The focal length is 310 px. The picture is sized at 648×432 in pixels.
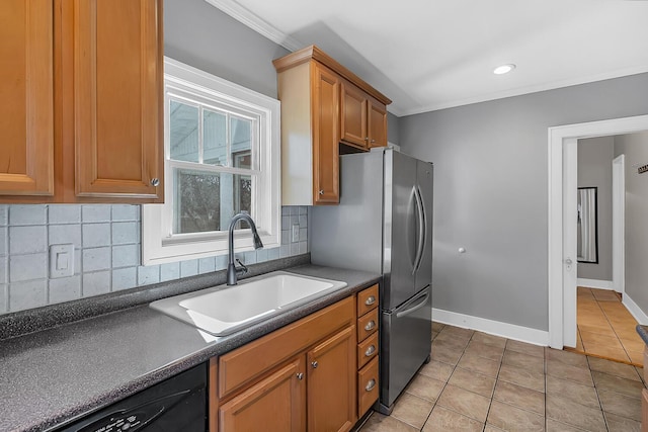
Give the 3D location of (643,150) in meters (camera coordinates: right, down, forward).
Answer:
(3.51, -0.72, 3.38)

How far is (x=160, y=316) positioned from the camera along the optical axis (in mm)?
1278

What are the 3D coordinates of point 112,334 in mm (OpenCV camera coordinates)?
(-752, 422, 1094)

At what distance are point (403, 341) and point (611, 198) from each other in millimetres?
4505

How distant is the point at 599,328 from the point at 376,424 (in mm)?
2991

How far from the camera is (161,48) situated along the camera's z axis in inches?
45.6

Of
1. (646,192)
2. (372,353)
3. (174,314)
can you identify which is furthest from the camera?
(646,192)

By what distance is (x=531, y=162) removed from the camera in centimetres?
296

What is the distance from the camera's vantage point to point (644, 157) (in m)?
3.35

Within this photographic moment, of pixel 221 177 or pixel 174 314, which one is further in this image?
pixel 221 177

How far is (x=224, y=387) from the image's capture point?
1.04 metres

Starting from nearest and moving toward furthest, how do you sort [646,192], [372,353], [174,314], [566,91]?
[174,314], [372,353], [566,91], [646,192]

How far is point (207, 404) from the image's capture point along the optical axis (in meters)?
1.00

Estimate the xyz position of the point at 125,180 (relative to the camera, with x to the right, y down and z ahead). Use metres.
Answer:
(-0.67, -0.12, 1.03)

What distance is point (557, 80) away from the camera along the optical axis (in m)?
2.79

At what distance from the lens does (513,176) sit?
10.0ft

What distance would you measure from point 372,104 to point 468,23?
866mm

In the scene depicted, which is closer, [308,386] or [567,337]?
[308,386]

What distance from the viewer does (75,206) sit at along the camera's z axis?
123 cm

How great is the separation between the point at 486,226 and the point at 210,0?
10.0ft

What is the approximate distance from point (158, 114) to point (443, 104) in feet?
10.2

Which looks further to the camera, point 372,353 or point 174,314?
point 372,353

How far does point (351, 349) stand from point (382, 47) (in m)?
2.06
